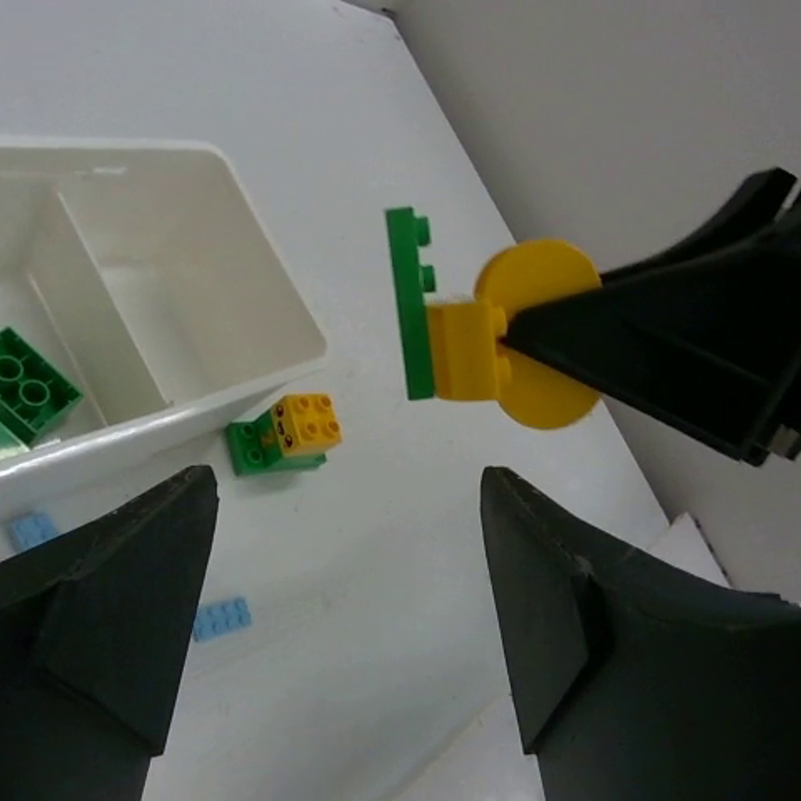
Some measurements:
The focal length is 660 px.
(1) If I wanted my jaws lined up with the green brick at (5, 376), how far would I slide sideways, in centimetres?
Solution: left by 17.3cm
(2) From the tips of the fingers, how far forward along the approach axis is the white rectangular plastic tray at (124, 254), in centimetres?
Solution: 23.6cm
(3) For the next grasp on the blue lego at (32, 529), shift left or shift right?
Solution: left
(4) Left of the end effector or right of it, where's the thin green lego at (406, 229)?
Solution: right
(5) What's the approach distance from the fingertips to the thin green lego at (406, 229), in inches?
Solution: 3.8in
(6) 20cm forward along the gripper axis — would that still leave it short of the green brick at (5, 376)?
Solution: no
